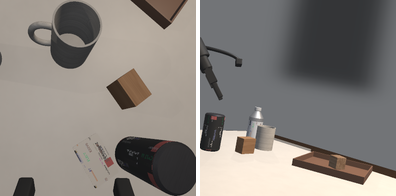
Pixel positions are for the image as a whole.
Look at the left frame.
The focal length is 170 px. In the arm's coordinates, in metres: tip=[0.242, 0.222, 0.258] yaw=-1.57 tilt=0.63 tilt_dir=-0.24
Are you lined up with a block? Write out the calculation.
Block: at (129, 90)
Where the gripper would land if lowered vertically: (58, 151)
Gap right in the picture ≈ 0.112 m
Gap up in the picture ≈ 0.107 m
Picture right, in the arm's axes = (cos(yaw), sin(yaw)) = (cos(-1.57), sin(-1.57)) = (0.001, -1.000)
Picture up, in the arm's axes = (-sin(yaw), cos(yaw)) = (1.000, 0.001)
Move = gap right · picture right + gap up · picture up = 0.112 · (0.001, -1.000) + 0.107 · (1.000, 0.001) = (0.107, -0.112) m
New position = tip + move = (0.242, 0.222) + (0.107, -0.112) = (0.349, 0.110) m
Length of the move = √(0.107² + (-0.112)²) = 0.155 m
Lined up (within 0.02 m)? 0.155 ≥ 0.02, so no
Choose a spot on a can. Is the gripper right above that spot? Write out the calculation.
Can: at (159, 163)
Where the gripper would land if lowered vertically: (58, 151)
Gap right in the picture ≈ 0.113 m
Gap up in the picture ≈ 0.002 m
Picture right, in the arm's axes = (cos(yaw), sin(yaw)) = (cos(-1.57), sin(-1.57)) = (0.001, -1.000)
Picture up, in the arm's axes = (-sin(yaw), cos(yaw)) = (1.000, 0.001)
Move = gap right · picture right + gap up · picture up = 0.113 · (0.001, -1.000) + 0.002 · (1.000, 0.001) = (0.002, -0.113) m
New position = tip + move = (0.242, 0.222) + (0.002, -0.113) = (0.244, 0.109) m
Length of the move = √(0.002² + (-0.113)²) = 0.113 m
Lined up (within 0.02 m)? 0.113 ≥ 0.02, so no
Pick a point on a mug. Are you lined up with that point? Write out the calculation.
Mug: at (72, 29)
Where the gripper would land if lowered vertically: (58, 151)
Gap right in the picture ≈ 0.019 m
Gap up in the picture ≈ 0.226 m
Picture right, in the arm's axes = (cos(yaw), sin(yaw)) = (cos(-1.57), sin(-1.57)) = (0.001, -1.000)
Picture up, in the arm's axes = (-sin(yaw), cos(yaw)) = (1.000, 0.001)
Move = gap right · picture right + gap up · picture up = 0.019 · (0.001, -1.000) + 0.226 · (1.000, 0.001) = (0.226, -0.019) m
New position = tip + move = (0.242, 0.222) + (0.226, -0.019) = (0.468, 0.203) m
Length of the move = √(0.226² + (-0.019)²) = 0.227 m
Lined up (within 0.02 m)? 0.227 ≥ 0.02, so no
